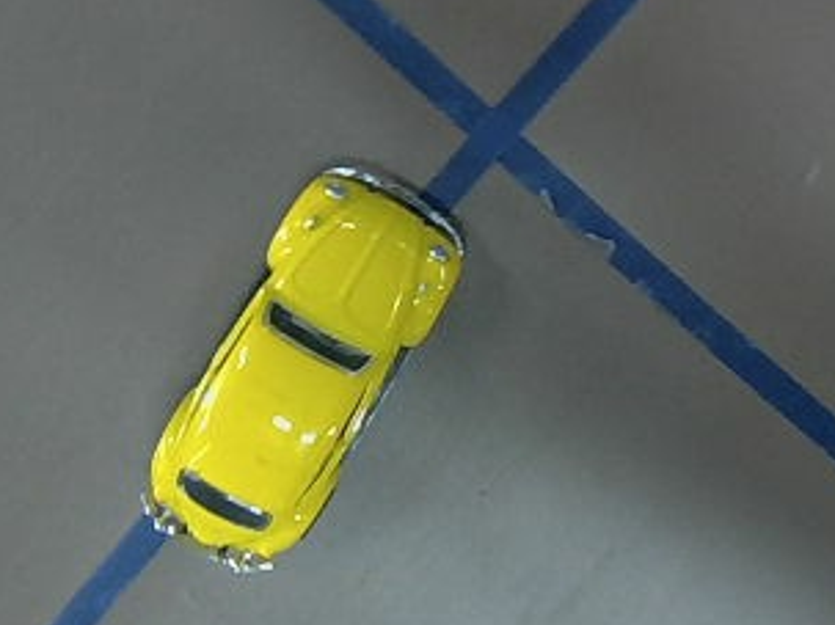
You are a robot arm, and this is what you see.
Prompt: What's the car @ (367, 257)'s width?
Response: Roughly 1.6 inches

Prompt: Distance of the car @ (367, 257) from the lens?
Response: Roughly 12.3 inches

Prompt: I'm curious how long the car @ (367, 257) is.
Response: Roughly 4.2 inches

